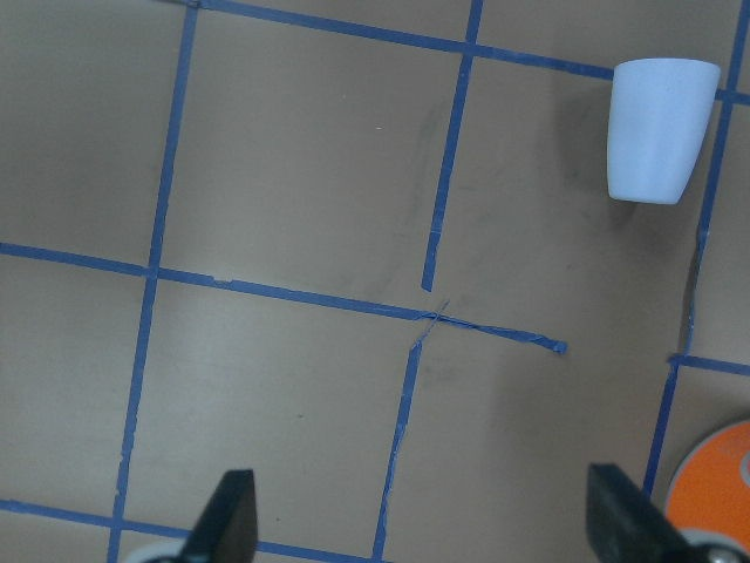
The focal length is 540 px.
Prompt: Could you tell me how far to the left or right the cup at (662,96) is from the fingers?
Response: right: 20.5 centimeters

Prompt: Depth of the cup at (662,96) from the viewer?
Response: 41.7 centimeters

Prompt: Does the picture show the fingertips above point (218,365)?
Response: no

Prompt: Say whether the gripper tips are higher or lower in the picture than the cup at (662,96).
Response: lower

